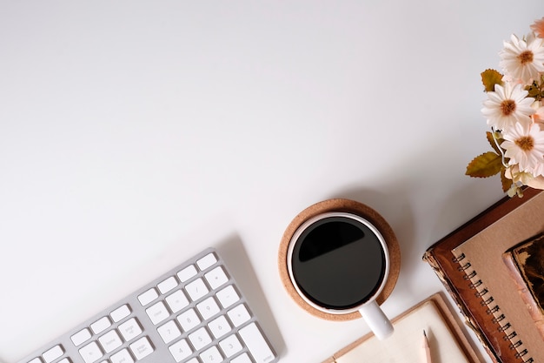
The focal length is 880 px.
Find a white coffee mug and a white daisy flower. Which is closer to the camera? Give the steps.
White coffee mug: at (341, 266), depth ≈ 69.4 cm
White daisy flower: at (507, 106), depth ≈ 60.9 cm
Comparison: 60.9 < 69.4
Closer to the camera: white daisy flower
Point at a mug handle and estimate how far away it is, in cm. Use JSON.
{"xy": [376, 319], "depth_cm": 68.2}
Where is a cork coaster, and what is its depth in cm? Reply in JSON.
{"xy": [349, 210], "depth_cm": 70.4}
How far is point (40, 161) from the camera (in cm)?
70.2
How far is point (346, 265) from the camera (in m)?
0.694
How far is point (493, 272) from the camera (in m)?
0.701
